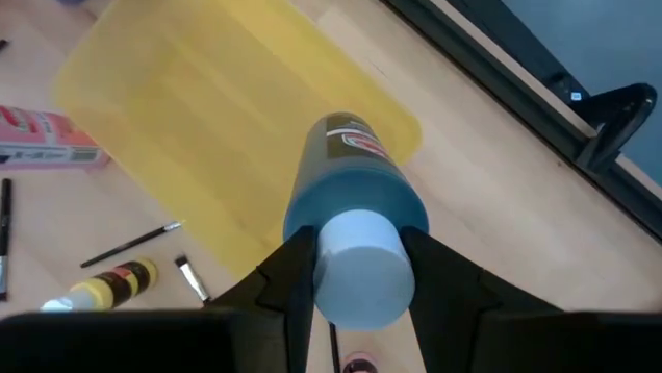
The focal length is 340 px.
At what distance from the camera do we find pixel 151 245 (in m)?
0.345

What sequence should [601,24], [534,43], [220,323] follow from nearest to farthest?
[220,323]
[534,43]
[601,24]

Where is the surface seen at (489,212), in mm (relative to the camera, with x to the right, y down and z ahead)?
(146, 23, 311)

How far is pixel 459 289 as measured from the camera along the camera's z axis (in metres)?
0.067

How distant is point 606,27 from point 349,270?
1.363 metres

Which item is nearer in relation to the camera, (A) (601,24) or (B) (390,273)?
(B) (390,273)

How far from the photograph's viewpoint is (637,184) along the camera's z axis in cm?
28.0

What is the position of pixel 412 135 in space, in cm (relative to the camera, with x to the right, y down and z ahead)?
(7.5, -4.7, 31.2)

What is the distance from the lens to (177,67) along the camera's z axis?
32.9 cm

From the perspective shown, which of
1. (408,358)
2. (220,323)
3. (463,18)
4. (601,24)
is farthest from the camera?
(601,24)

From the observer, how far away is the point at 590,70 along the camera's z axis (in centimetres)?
103.5

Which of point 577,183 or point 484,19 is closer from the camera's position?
point 577,183

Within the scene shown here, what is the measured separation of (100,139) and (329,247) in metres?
0.353

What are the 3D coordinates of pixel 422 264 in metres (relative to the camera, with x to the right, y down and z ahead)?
(0.023, 0.019, 0.084)

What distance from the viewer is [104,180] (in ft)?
1.131

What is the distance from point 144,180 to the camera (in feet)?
1.119

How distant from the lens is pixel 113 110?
13.33 inches

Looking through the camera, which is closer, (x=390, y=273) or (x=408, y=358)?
(x=390, y=273)

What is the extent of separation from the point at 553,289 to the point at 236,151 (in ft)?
1.062

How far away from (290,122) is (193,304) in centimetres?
21.0

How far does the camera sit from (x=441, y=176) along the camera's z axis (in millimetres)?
312

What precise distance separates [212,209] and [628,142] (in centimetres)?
36.2

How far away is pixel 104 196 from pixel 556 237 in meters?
0.443
